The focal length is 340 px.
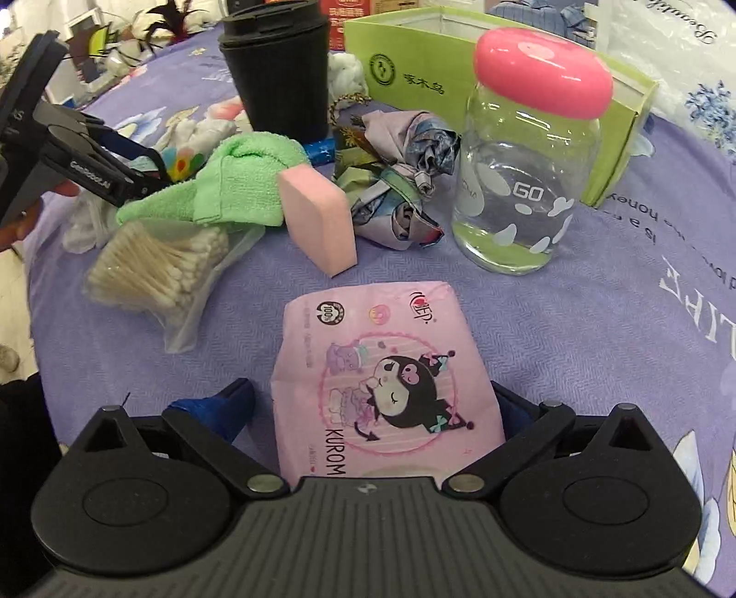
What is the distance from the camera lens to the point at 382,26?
23.3 cm

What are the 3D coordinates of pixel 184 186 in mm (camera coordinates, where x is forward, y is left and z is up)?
(178, 111, 68)

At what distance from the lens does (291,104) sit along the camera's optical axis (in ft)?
0.727

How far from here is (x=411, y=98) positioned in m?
0.275

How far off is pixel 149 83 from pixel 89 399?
1.969ft

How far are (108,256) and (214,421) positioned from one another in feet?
0.433

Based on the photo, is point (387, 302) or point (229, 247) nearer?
point (387, 302)

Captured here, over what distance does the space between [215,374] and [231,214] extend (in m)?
0.087

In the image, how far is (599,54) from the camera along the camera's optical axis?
0.216 m

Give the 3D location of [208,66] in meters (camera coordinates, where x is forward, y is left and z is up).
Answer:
(0.437, 0.271, 0.395)

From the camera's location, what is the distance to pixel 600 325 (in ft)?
0.519

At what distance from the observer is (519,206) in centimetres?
14.6

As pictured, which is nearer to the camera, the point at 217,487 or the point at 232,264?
the point at 217,487

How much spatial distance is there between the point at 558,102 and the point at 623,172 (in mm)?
208

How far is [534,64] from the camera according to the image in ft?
0.312

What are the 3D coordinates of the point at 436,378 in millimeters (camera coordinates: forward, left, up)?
(108, -22, -25)

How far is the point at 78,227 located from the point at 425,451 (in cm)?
27.3

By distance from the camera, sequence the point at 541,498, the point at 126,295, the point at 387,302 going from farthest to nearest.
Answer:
the point at 126,295 > the point at 387,302 > the point at 541,498

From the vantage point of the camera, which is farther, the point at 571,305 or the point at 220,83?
the point at 220,83

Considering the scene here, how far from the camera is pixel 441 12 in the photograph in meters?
0.308

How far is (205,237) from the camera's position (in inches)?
6.68

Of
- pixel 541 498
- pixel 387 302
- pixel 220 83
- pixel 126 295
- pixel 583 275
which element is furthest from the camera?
pixel 220 83

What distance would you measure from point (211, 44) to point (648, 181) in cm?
81.2
